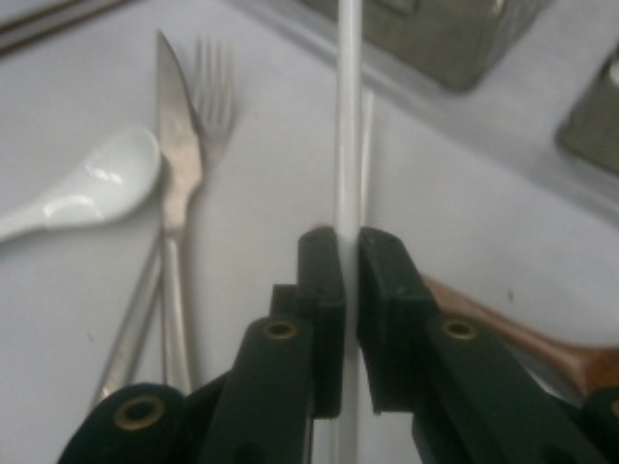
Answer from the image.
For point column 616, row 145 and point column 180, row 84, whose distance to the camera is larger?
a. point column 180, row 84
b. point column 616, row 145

a

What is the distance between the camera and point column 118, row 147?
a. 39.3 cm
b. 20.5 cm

b

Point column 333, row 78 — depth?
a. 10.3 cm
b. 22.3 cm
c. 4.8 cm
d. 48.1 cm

b

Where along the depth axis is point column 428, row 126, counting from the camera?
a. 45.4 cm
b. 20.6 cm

b

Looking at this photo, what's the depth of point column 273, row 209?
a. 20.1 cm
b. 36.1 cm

a

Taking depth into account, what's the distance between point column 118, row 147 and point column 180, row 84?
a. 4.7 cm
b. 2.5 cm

a

